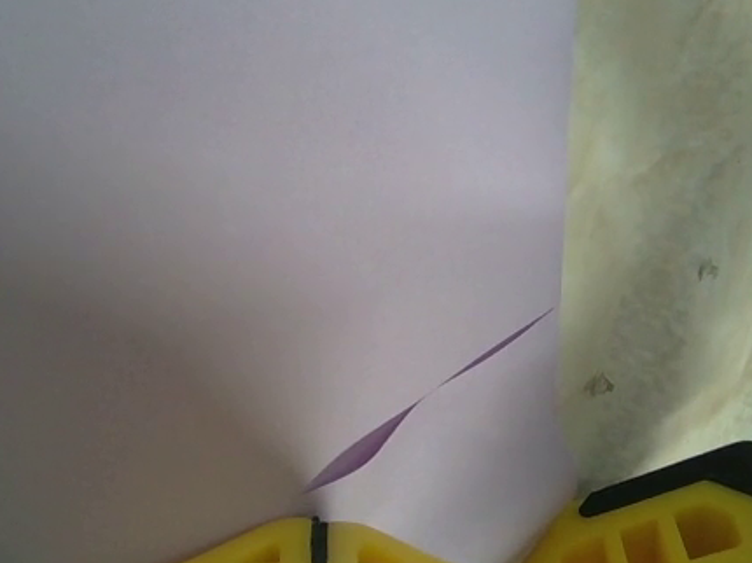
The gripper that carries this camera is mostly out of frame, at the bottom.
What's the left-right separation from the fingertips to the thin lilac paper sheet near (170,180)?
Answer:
1.5 centimetres left
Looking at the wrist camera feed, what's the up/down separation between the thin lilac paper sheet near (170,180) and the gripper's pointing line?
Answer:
5.4 centimetres up
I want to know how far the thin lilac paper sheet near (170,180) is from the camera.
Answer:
approx. 6.6 centimetres
